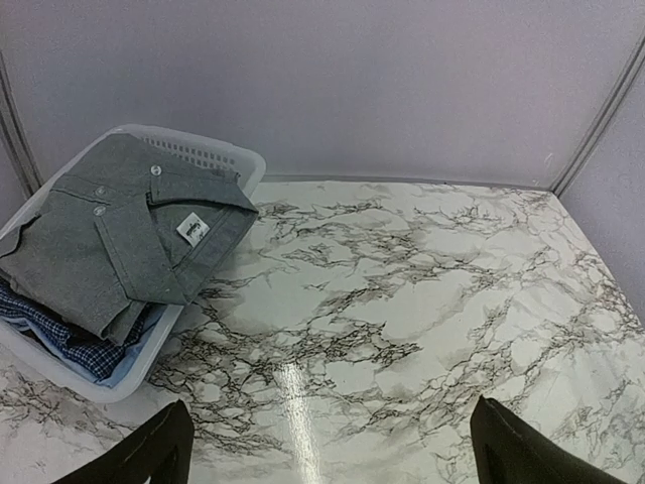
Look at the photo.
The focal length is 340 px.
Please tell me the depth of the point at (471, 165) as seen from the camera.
About 66.2cm
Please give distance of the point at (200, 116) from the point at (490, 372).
About 55.1cm
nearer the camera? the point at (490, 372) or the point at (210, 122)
The point at (490, 372)
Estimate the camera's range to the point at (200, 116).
About 46.7cm
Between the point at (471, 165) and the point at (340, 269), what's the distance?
About 40.3cm
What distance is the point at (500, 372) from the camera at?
About 39.3cm
